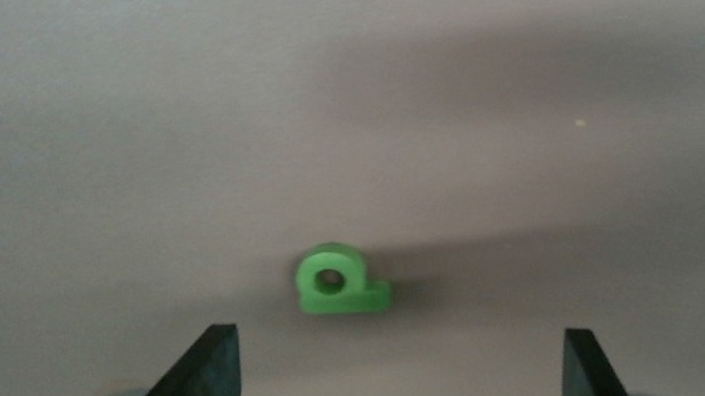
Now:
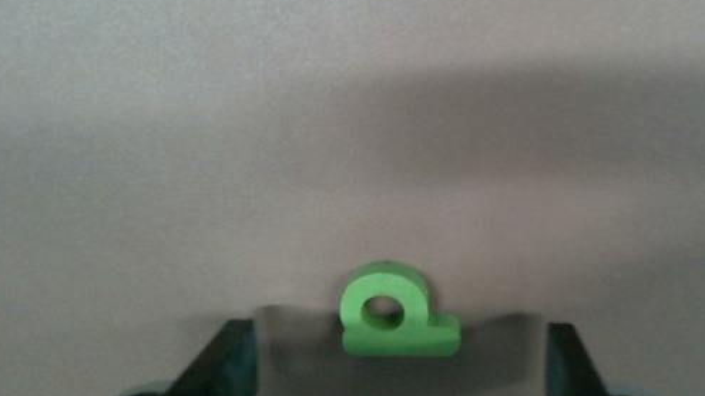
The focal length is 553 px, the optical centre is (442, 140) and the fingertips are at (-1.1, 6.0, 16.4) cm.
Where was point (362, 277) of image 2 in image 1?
[313, 255]
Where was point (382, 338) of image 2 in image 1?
[330, 300]
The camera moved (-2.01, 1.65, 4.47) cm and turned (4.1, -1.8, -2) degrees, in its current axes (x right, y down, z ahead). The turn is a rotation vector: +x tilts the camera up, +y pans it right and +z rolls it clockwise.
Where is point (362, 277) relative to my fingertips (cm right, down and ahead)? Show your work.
Same point in image 1: (313, 255)
Lens distortion: small
Corrected for the turn = (313, 255) rotated by (-4.1, 1.8, 2) degrees = (324, 292)
Disparity in x = 324 - 362 = -38 px
Pixels from centre = 324 - 442 = -118 px
Depth = (focal length · move right - pixels from centre · move ahead) / disparity = (553 · (-2.01) - (-118) · 4.47) / (-38) = (-1111.53 - (-527.46)) / (-38) = -584.07 / (-38) = 15.4 cm
Right of the camera = (x - centre x) · depth / focal length = (362 - 442) · 15.4 / 553 = -2.2 cm
Down from the camera = (y - centre y) · depth / focal length = (277 - 140) · 15.4 / 553 = 3.8 cm
Offset = (right, down, depth) - fingertips = (-2.2, 3.8, 15.4) - (-1.1, 6.0, 16.4) = (-1.1, -2.2, -1.0) cm
Between the fingers? no
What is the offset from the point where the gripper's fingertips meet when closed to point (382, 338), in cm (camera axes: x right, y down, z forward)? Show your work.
Same point in image 1: (330, 300)
Lens distortion: small
Corrected for the turn = (330, 300) rotated by (-4.1, 1.8, 2) degrees = (339, 339)
Disparity in x = 339 - 382 = -43 px
Pixels from centre = 339 - 442 = -103 px
Depth = (focal length · move right - pixels from centre · move ahead) / disparity = (553 · (-2.01) - (-103) · 4.47) / (-43) = (-1111.53 - (-460.41)) / (-43) = -651.12 / (-43) = 15.1 cm
Right of the camera = (x - centre x) · depth / focal length = (382 - 442) · 15.1 / 553 = -1.6 cm
Down from the camera = (y - centre y) · depth / focal length = (338 - 140) · 15.1 / 553 = 5.4 cm
Offset = (right, down, depth) - fingertips = (-1.6, 5.4, 15.1) - (-1.1, 6.0, 16.4) = (-0.5, -0.6, -1.3) cm
Between the fingers? yes
